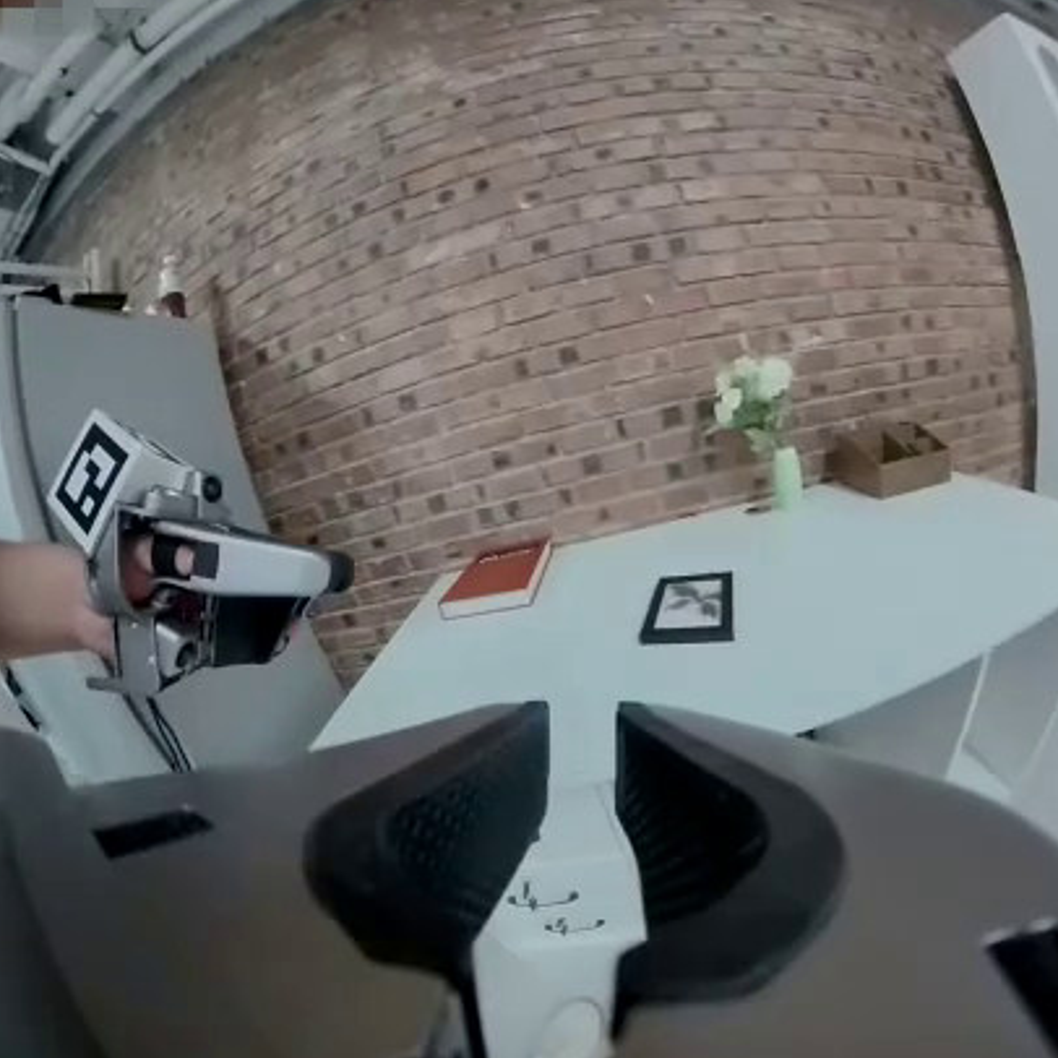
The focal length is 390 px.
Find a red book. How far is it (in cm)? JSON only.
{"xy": [496, 577], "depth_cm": 72.0}
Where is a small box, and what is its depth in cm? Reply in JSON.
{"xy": [895, 459], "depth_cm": 72.0}
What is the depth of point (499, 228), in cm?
71.0
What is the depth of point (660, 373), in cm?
80.1
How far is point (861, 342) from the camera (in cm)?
77.7
